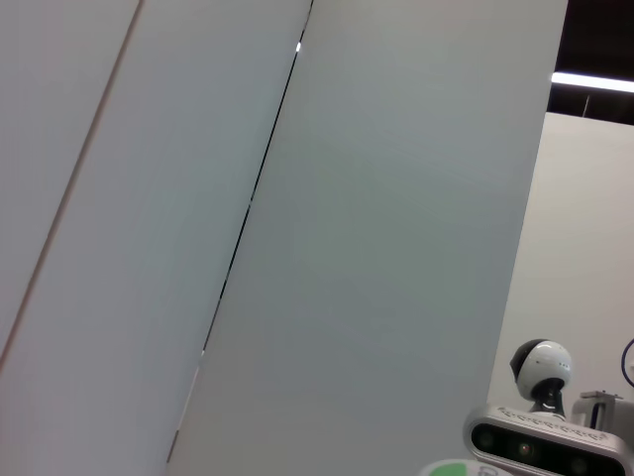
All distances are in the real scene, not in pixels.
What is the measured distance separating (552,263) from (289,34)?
267.8 centimetres

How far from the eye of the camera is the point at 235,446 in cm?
81.7

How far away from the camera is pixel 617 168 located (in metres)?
3.28

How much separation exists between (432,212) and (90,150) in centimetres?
49.3

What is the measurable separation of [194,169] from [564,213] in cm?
296.0

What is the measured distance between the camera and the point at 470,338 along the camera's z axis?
2.652 ft

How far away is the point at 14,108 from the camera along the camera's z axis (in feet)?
1.40

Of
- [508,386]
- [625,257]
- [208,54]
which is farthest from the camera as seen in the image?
[625,257]

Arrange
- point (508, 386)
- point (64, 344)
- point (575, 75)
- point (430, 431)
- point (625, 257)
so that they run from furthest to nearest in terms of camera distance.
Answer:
point (575, 75), point (625, 257), point (508, 386), point (430, 431), point (64, 344)

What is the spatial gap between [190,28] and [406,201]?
387mm

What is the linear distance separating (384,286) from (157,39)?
0.44 metres

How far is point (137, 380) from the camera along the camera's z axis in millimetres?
686

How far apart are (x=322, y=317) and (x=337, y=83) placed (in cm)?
35.3

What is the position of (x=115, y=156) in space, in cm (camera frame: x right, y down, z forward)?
(-17.5, -7.6, 54.6)

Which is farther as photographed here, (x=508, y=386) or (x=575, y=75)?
(x=575, y=75)

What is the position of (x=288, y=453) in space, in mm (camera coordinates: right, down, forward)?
(-29, 283, 806)

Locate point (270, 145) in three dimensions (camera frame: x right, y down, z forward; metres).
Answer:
(-0.059, -0.143, 0.904)

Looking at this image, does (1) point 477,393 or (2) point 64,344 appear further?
(1) point 477,393

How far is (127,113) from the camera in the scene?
548 millimetres

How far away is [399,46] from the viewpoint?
2.989ft

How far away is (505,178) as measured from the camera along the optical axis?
33.49 inches

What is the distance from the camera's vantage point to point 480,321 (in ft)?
2.66

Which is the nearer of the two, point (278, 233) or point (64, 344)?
point (64, 344)
